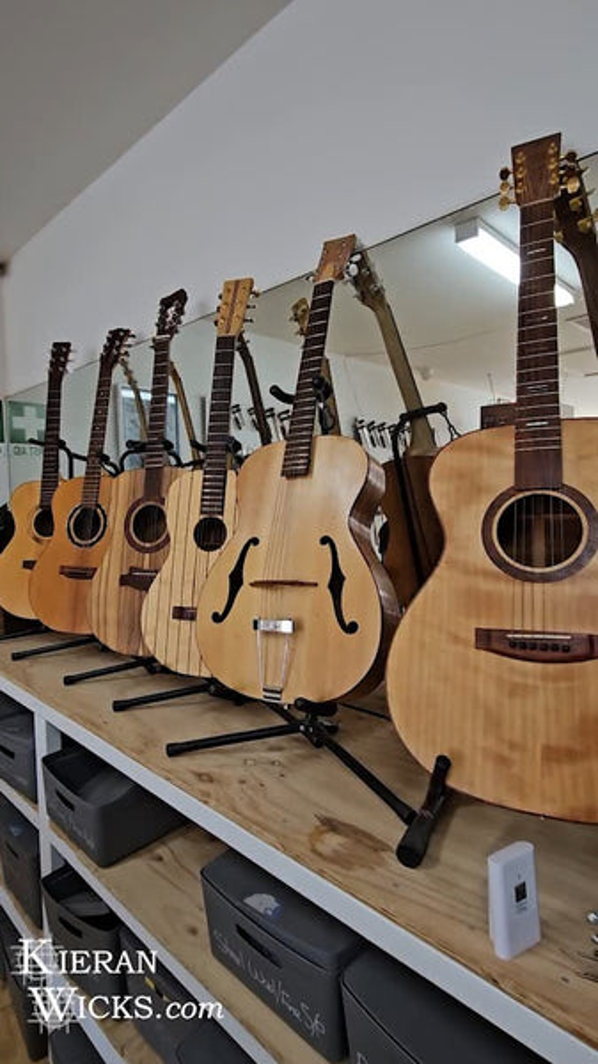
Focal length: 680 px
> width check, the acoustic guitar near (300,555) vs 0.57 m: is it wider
no
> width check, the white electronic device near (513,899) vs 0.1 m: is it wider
no
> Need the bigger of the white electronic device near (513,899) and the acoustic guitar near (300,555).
the acoustic guitar
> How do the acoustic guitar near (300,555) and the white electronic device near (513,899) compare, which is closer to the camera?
the white electronic device
